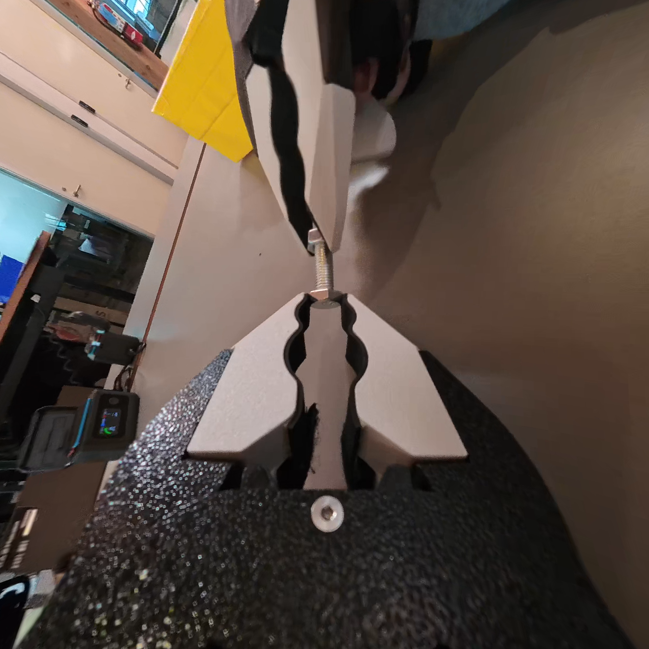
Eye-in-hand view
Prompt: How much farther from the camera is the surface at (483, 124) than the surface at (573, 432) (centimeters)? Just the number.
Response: 5.4

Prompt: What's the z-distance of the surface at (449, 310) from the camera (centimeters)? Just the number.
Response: 12.3

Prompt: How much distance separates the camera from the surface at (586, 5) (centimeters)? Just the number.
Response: 12.2

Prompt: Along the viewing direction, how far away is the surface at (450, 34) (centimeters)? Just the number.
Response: 14.7

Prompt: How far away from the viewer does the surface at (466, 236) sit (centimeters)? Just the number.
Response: 12.8

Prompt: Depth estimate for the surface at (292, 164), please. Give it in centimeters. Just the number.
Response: 14.7

